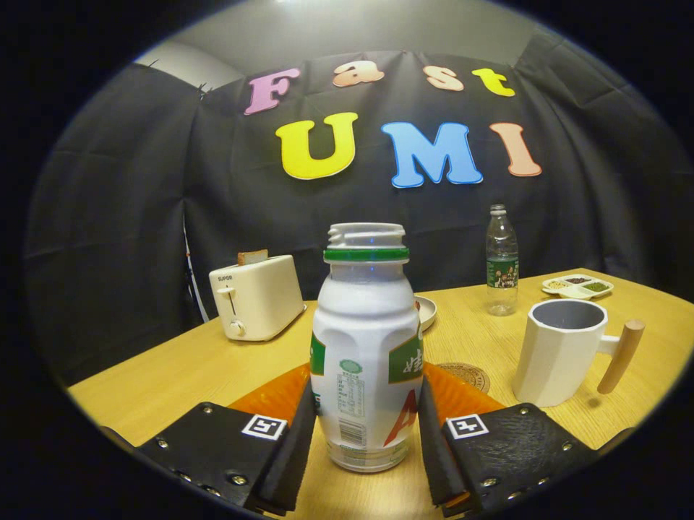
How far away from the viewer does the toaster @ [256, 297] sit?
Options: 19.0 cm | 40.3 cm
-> 40.3 cm
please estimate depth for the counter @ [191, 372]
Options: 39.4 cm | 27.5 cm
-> 27.5 cm
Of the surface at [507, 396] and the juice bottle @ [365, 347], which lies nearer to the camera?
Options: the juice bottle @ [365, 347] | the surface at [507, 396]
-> the juice bottle @ [365, 347]
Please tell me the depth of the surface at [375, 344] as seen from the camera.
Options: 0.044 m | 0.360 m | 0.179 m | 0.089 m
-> 0.089 m
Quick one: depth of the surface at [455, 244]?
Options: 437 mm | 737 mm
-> 737 mm
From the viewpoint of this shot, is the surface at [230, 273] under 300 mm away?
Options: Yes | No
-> No
